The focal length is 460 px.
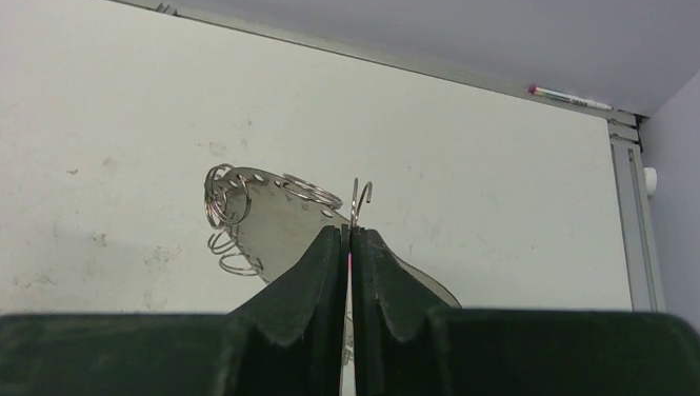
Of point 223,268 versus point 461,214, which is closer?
point 223,268

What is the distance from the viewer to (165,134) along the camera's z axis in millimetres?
558

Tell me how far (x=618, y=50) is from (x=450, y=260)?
38.2 centimetres

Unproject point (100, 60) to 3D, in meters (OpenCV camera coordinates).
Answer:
(-0.333, -0.184, 0.604)

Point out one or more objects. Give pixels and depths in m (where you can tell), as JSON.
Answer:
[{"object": "keyring", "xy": [274, 190]}, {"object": "pen", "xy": [567, 97], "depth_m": 0.680}]

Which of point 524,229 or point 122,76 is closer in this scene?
point 524,229

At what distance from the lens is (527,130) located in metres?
0.631

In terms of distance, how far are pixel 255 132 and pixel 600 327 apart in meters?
0.568

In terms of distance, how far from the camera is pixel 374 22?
2.139 feet

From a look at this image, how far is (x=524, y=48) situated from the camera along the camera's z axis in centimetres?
63.6

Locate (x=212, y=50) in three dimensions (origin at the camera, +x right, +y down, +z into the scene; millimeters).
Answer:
(-194, -209, 638)

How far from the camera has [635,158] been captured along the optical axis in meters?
0.643

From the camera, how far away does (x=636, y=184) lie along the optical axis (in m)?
0.620

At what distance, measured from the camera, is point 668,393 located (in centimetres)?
3.0

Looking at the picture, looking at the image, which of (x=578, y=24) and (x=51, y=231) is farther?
(x=578, y=24)

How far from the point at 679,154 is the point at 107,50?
78.9 centimetres

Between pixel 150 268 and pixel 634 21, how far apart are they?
2.126 feet

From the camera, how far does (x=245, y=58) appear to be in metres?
0.637
